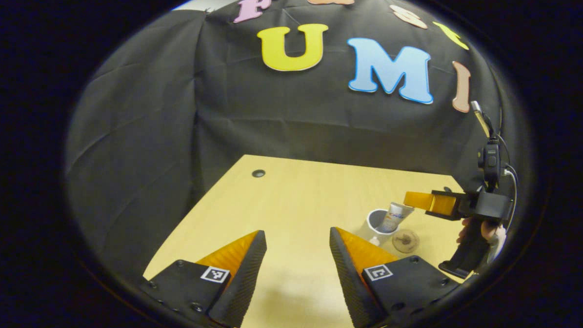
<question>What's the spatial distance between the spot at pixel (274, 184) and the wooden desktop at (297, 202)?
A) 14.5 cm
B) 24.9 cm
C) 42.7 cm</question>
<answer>A</answer>
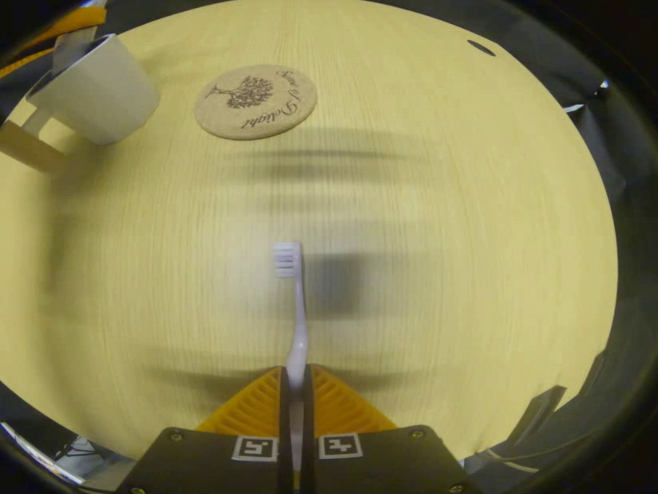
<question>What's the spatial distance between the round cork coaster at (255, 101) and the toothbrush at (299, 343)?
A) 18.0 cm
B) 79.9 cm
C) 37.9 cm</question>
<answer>A</answer>
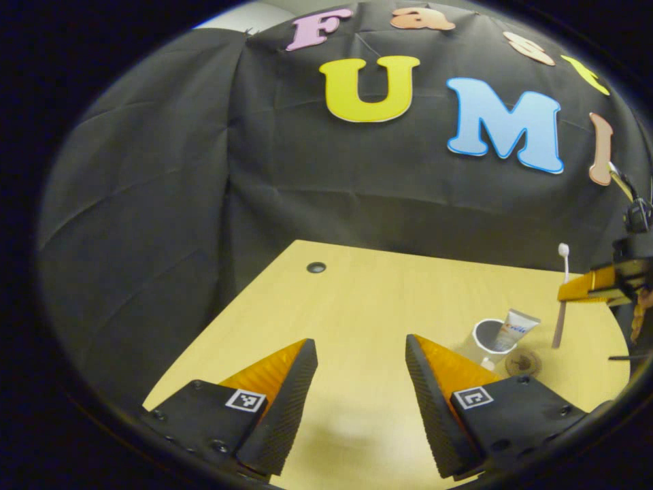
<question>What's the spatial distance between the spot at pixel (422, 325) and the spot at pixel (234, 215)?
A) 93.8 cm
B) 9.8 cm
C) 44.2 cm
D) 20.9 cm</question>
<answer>A</answer>
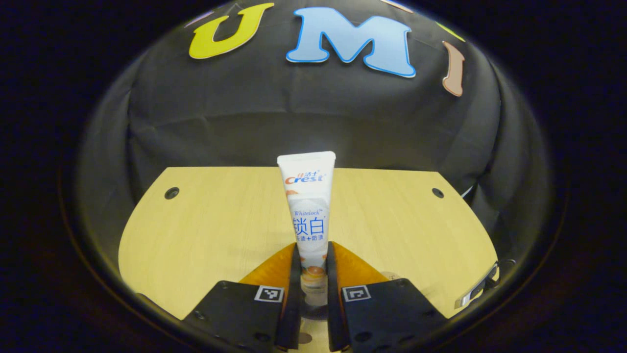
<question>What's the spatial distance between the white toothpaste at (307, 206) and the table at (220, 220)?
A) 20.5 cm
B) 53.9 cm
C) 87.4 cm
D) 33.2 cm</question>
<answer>D</answer>
